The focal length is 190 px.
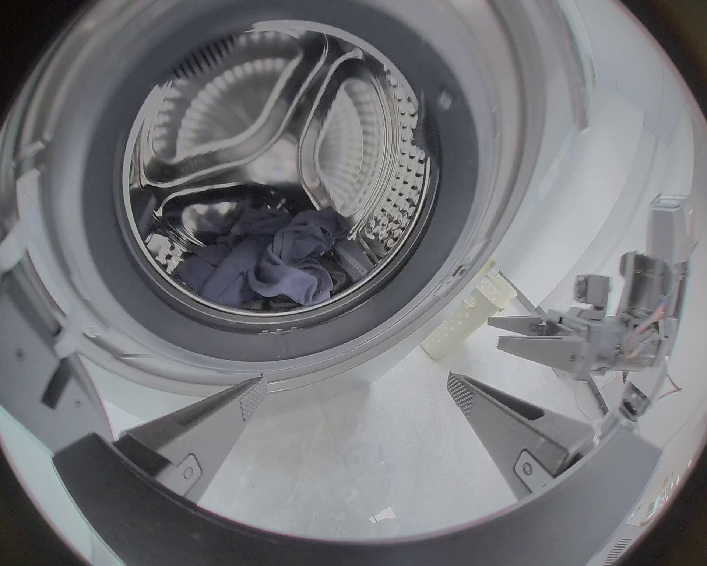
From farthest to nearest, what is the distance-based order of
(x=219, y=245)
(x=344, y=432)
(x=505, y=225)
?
(x=344, y=432) > (x=219, y=245) > (x=505, y=225)

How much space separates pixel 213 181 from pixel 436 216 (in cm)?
35.9

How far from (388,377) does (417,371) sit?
13.5 cm

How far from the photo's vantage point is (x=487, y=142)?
9.1 cm

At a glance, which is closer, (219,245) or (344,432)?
(219,245)

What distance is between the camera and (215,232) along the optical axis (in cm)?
34.1

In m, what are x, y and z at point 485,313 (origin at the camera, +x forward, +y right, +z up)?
(0.530, 0.424, -0.099)

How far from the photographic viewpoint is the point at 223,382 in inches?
7.50

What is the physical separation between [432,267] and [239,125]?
0.351 metres

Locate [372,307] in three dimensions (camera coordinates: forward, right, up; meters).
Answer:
(0.269, 0.028, -0.035)

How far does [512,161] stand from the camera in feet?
0.385

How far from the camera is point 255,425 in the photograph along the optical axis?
36.6cm

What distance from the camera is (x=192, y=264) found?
0.981 ft

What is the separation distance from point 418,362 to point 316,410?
43.2 cm

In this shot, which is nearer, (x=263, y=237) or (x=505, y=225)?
(x=505, y=225)

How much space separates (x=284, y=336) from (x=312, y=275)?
95 mm

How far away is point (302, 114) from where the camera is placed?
0.246 m

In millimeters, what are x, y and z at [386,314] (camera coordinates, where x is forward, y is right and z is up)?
(252, 46, -42)

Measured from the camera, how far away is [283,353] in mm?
220

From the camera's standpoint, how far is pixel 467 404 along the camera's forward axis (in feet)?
0.239

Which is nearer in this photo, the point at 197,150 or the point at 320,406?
the point at 197,150

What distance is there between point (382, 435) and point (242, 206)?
0.662 metres

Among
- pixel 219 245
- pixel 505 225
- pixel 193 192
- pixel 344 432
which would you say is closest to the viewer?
pixel 505 225
